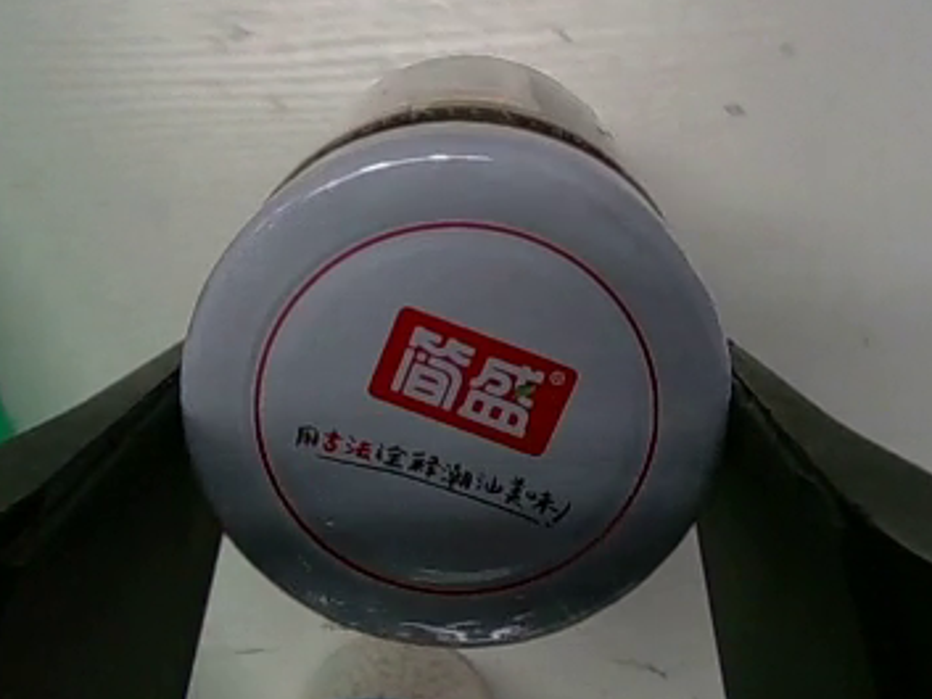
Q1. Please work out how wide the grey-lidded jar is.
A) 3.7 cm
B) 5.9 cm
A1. B

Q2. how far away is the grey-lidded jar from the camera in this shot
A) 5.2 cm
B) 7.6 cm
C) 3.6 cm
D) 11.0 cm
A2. D

